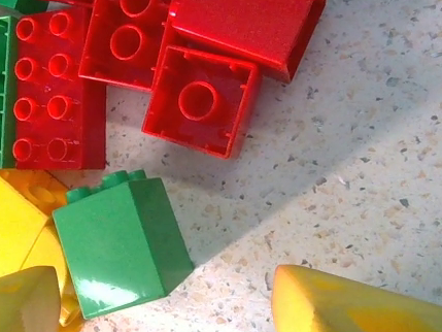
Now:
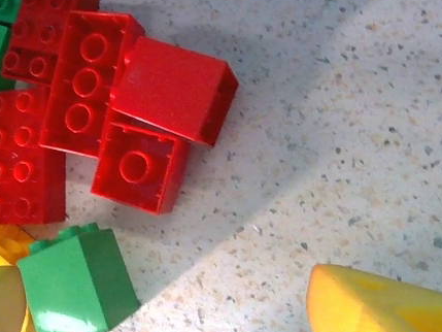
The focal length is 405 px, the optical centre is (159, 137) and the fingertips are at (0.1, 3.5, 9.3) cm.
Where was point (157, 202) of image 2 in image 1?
[226, 143]
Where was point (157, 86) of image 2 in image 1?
out of view
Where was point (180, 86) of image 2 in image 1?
out of view
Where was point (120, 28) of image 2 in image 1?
out of view
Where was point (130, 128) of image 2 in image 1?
[194, 53]
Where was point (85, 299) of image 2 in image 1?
[135, 257]
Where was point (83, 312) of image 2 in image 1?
[131, 274]
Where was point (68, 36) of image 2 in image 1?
out of view
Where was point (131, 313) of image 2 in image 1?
[184, 277]
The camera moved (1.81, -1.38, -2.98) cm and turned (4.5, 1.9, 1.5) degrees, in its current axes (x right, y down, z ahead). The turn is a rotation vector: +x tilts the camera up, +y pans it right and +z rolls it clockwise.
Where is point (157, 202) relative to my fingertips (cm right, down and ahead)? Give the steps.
Same point in image 1: (226, 143)
Lens distortion: small
Corrected for the turn = (226, 143) rotated by (-4.5, -1.9, -1.5) degrees = (213, 173)
Disparity in x = 213 - 157 = 56 px
Pixels from centre = 213 - 159 = 54 px
Depth = (focal length · move right - pixels from centre · move ahead) / disparity = (405 · 1.81 - 54 · (-2.98)) / 56 = (733.05 - (-160.92)) / 56 = 893.97 / 56 = 16.0 cm
Right of the camera = (x - centre x) · depth / focal length = (157 - 159) · 16.0 / 405 = -0.1 cm
Down from the camera = (y - centre y) · depth / focal length = (202 - 137) · 16.0 / 405 = 2.6 cm
From the fingertips = (right, down, depth) - fingertips = (-0.1, 2.6, 16.0) - (0.1, 3.5, 9.3) = (-0.2, -0.9, 6.7) cm
Between the fingers? no
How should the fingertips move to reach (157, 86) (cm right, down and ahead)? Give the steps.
Same point in image 1: out of view, so can't triangulate
Depth by eye ≈ 15.6 cm
Right of the camera = (x - centre x) · depth / focal length = (157 - 159) · 15.6 / 405 = -0.1 cm
Down from the camera = (y - centre y) · depth / focal length = (86 - 137) · 15.6 / 405 = -2.0 cm
From the fingertips = (right, down, depth) - fingertips = (-0.1, -2.0, 15.6) - (0.1, 3.5, 9.3) = (-0.2, -5.5, 6.3) cm
Between the fingers? no
